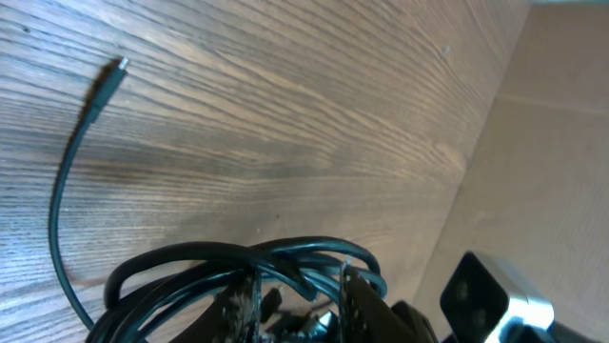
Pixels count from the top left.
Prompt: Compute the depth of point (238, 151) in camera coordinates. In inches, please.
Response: Roughly 10.0 in from the viewpoint.

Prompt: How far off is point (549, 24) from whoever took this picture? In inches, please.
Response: About 26.4 in from the camera.

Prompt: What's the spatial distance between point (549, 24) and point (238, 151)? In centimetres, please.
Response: My estimate is 78.5 cm.

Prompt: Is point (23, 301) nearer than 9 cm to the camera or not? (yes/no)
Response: no

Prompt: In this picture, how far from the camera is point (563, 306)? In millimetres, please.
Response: Its depth is about 623 mm.

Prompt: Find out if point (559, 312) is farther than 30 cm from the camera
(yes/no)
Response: yes

